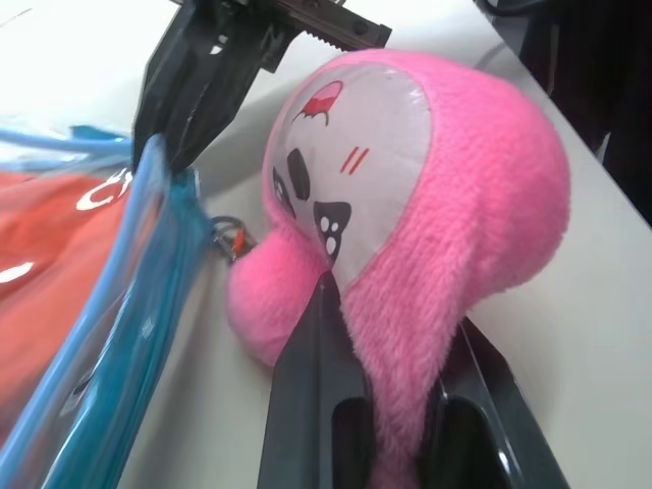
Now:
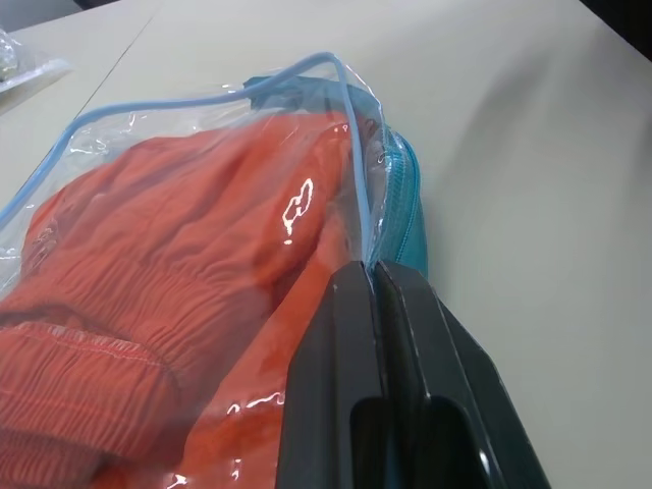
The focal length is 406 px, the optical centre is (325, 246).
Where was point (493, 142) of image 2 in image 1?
hidden
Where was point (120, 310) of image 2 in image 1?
out of view
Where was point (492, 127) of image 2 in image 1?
hidden
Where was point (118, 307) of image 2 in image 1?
out of view
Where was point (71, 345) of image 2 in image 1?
out of view
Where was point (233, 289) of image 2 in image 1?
out of view
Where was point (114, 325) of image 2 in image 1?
out of view
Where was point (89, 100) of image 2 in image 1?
out of view
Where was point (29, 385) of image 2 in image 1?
out of view
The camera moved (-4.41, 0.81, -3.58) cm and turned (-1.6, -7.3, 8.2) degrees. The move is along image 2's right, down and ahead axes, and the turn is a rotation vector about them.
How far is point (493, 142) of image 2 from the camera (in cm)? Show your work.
Match in image 1: hidden, so can't triangulate
Estimated depth ~ 21.1 cm
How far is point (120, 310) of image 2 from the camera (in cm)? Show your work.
Match in image 1: out of view, so can't triangulate
Estimated depth ~ 12.1 cm
